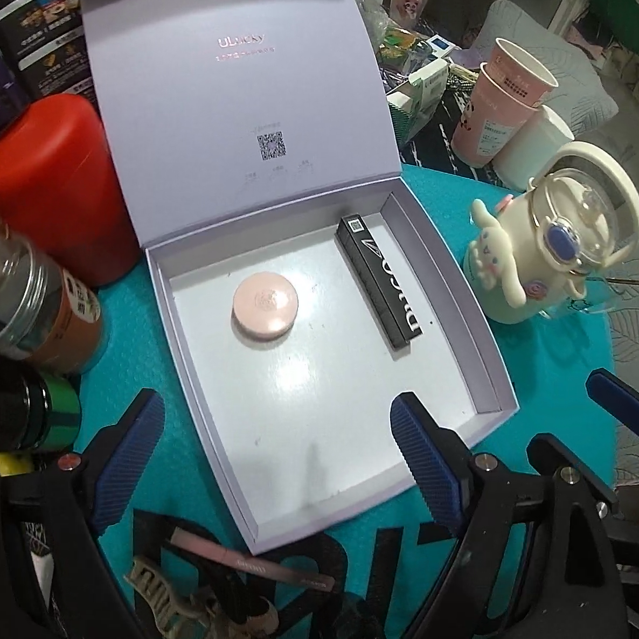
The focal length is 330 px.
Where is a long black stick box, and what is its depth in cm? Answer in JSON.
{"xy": [381, 282], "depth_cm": 25.7}
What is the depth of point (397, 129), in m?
0.310
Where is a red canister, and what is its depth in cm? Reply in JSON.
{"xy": [55, 192], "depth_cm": 16.6}
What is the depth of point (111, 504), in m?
0.065
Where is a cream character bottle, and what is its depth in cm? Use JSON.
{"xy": [551, 257], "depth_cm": 16.9}
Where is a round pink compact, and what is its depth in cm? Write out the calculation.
Position in the image: (265, 304)
Endpoints: (265, 271), (265, 341)
Apparent size = 341 - 271 = 70 px
Physical size ≈ 5.4 cm
Distance from the camera = focal length · physical size / apparent size = 330 · 5.4 / 70 = 25.5 cm
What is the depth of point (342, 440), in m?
0.238
